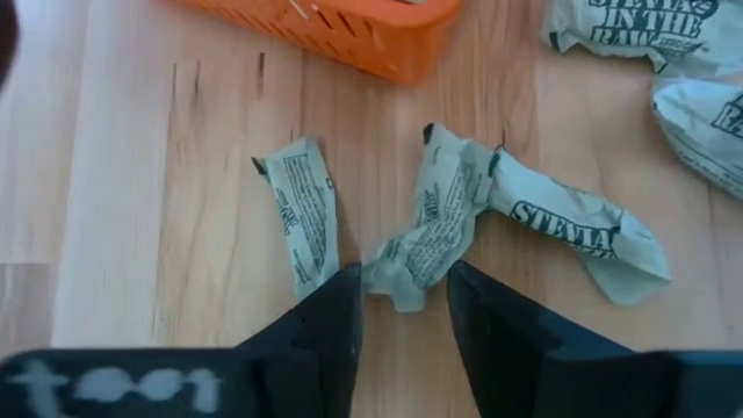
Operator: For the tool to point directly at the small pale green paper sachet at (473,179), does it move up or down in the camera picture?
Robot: up
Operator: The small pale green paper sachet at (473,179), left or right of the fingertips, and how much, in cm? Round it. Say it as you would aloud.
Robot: right: two centimetres
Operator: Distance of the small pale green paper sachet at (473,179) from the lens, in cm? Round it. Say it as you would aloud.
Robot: eleven centimetres
